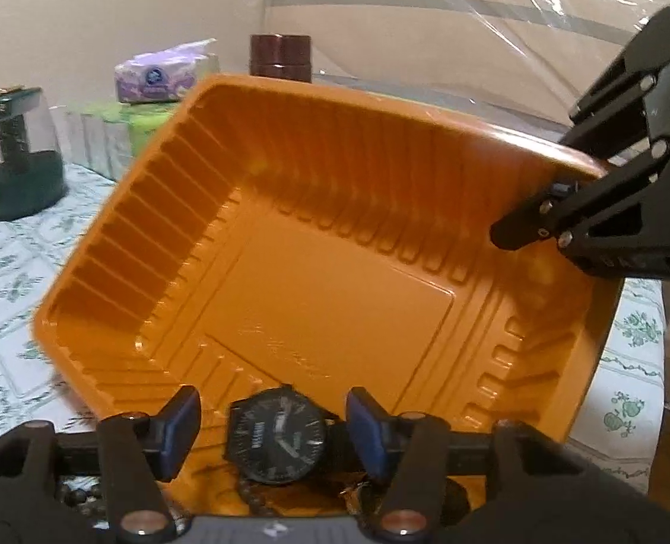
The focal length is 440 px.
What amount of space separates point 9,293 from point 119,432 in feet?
1.020

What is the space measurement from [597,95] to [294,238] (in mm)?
184

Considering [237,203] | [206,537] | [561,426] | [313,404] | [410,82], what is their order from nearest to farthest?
[206,537] → [561,426] → [313,404] → [237,203] → [410,82]

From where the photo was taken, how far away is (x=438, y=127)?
7.50 inches

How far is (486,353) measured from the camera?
0.657 feet

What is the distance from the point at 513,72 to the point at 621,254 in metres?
1.251

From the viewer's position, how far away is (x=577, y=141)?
0.544ft

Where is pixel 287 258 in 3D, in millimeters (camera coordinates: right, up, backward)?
(-28, 8, -258)

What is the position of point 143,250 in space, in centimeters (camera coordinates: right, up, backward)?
(-11.9, 1.5, -25.7)

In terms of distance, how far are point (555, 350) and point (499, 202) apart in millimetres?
77

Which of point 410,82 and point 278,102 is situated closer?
point 278,102

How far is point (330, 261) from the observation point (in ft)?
0.816

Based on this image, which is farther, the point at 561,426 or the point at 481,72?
the point at 481,72

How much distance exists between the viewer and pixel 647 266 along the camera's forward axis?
0.107m

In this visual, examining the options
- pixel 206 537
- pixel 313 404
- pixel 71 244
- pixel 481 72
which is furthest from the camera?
pixel 481 72

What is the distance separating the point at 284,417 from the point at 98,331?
0.144 m

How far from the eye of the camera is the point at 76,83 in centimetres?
110.8

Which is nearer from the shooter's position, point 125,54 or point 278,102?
point 278,102

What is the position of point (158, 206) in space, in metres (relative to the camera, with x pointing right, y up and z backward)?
(-0.109, 0.042, -0.258)

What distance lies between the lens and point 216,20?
4.667 feet

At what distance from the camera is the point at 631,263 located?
114 mm

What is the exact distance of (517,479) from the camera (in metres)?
0.069
